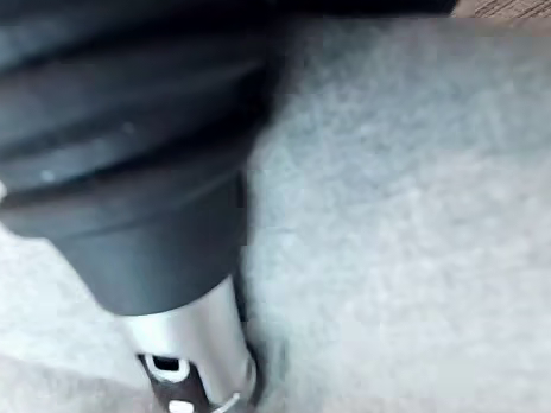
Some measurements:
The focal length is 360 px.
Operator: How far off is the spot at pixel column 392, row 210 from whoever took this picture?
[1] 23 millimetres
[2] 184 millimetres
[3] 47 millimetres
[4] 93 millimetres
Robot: 4
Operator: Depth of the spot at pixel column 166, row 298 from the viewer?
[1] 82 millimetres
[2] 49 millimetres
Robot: 1
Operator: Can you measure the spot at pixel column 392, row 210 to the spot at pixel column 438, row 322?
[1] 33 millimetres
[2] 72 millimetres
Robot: 1
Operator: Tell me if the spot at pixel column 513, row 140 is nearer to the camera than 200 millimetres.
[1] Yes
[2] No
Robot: 1
